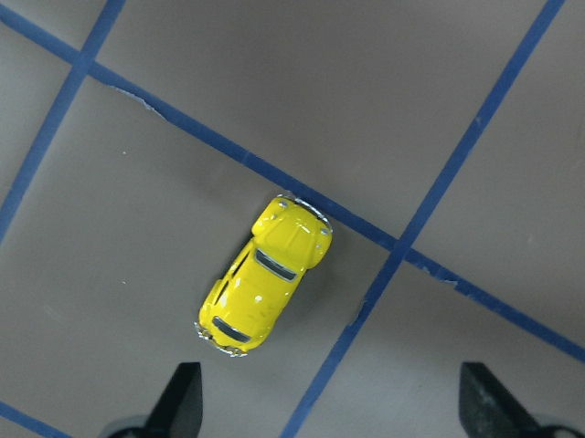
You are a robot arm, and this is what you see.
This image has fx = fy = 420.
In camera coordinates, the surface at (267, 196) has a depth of 11.1 inches.
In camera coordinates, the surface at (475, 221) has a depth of 11.3 inches.
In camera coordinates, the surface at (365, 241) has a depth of 11.3 inches.
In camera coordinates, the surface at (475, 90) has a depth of 10.9 inches.
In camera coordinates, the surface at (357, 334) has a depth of 11.7 inches.
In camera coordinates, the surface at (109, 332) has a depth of 11.5 inches.
